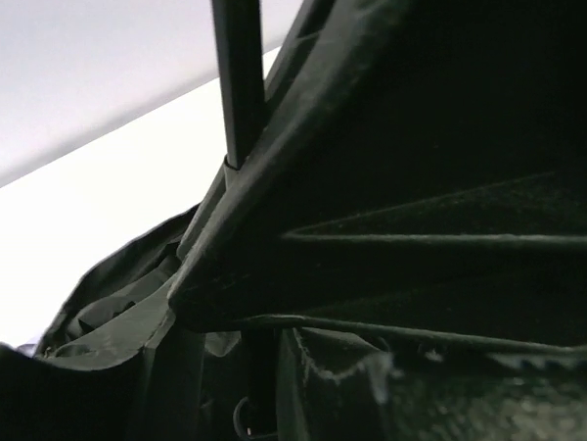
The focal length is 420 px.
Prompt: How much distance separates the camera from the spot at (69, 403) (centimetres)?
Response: roughly 4.5 cm

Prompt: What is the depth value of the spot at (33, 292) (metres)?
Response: roughly 0.393 m

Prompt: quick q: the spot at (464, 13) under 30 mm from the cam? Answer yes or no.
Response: no

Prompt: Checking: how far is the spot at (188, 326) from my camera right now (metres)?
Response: roughly 0.090 m

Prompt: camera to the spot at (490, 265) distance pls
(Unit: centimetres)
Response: roughly 7.0 cm

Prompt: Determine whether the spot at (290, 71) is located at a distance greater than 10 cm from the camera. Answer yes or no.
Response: no

